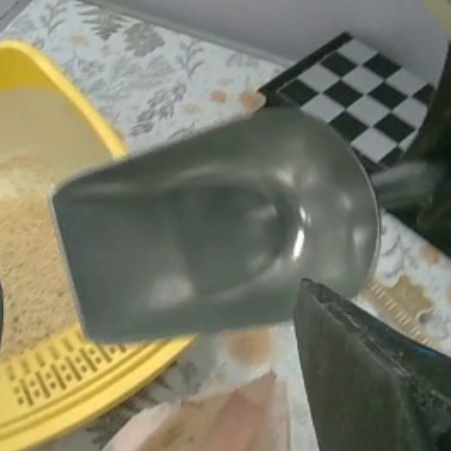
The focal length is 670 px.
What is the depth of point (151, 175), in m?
0.239
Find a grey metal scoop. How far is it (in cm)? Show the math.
Location: (195, 234)
Opposite edges: (215, 128), (282, 320)
Apparent span = sqrt((282 - 215)**2 + (320 - 128)**2) = 203 px
Physical span ~ 7.8 cm
Distance = focal length * physical span / apparent span = 670 * 7.8 / 203 = 25.7 cm
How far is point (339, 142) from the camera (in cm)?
27.9
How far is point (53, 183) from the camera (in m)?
0.734
